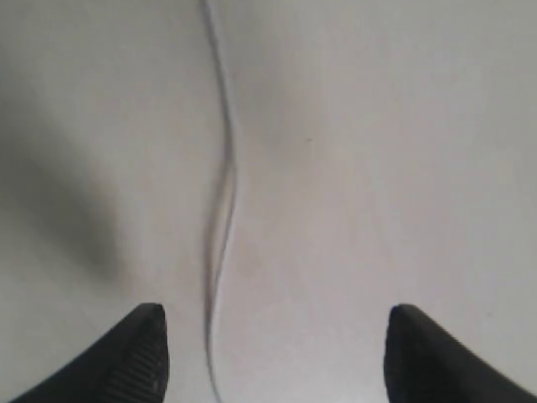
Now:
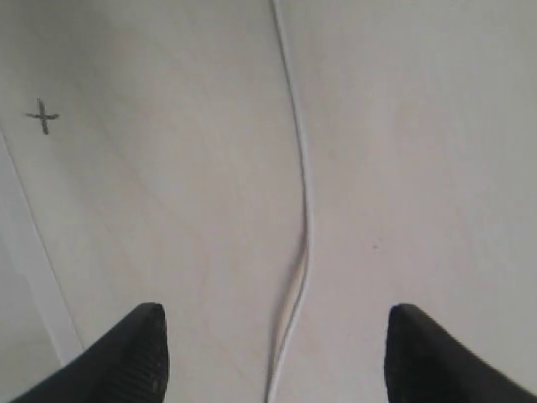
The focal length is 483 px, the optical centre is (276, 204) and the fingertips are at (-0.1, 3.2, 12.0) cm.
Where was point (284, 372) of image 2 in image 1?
[223, 299]
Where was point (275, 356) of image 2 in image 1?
[212, 283]
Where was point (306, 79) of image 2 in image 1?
out of view
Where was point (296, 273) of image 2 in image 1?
[223, 188]
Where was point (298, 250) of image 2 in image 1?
[223, 163]
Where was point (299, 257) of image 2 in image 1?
[225, 171]
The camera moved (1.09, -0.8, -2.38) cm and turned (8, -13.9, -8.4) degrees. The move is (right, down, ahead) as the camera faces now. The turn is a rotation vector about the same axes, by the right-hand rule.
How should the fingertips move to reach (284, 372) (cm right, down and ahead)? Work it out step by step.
Match in image 1: (223, 299)
Lens distortion: small
With the camera's turn undone = (223, 299) rotated by (-8, 13.9, 8.4) degrees = (322, 371)
Disparity in x = 322 - 284 = 38 px
Pixels from centre = 322 - 276 = 46 px
Depth = (focal length * move right - pixels from centre * move ahead) / disparity = (483 * 1.09 - 46 * (-2.38)) / 38 = (526.47 - (-109.48)) / 38 = 635.95 / 38 = 16.7 cm
Right of the camera = (x - centre x) * depth / focal length = (284 - 276) * 16.7 / 483 = 0.3 cm
Down from the camera = (y - centre y) * depth / focal length = (372 - 204) * 16.7 / 483 = 5.8 cm
Offset = (right, down, depth) - fingertips = (0.3, 5.8, 16.7) - (-0.1, 3.2, 12.0) = (0.4, 2.6, 4.7) cm
Between the fingers? no
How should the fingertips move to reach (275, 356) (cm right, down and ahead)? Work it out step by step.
Match in image 1: (212, 283)
Lens distortion: small
With the camera's turn undone = (212, 283) rotated by (-8, 13.9, 8.4) degrees = (313, 352)
Disparity in x = 313 - 275 = 38 px
Pixels from centre = 313 - 276 = 37 px
Depth = (focal length * move right - pixels from centre * move ahead) / disparity = (483 * 1.09 - 37 * (-2.38)) / 38 = (526.47 - (-88.06)) / 38 = 614.53 / 38 = 16.2 cm
Right of the camera = (x - centre x) * depth / focal length = (275 - 276) * 16.2 / 483 = 0.0 cm
Down from the camera = (y - centre y) * depth / focal length = (356 - 204) * 16.2 / 483 = 5.1 cm
Offset = (right, down, depth) - fingertips = (0.0, 5.1, 16.2) - (-0.1, 3.2, 12.0) = (0.1, 1.9, 4.2) cm
Between the fingers? no
